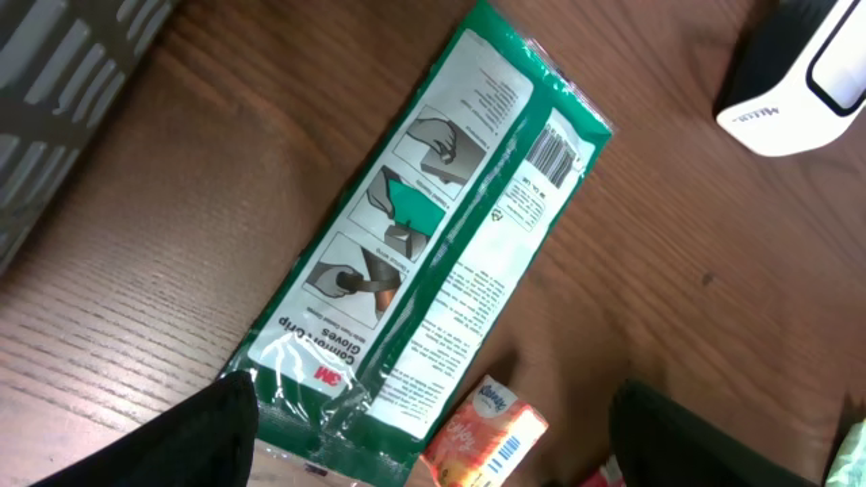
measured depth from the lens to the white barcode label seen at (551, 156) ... 30.7cm
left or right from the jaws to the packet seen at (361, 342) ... left
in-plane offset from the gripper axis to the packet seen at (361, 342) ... left by 4.5cm, down by 9.8cm
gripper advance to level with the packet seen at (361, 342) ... 14.2cm
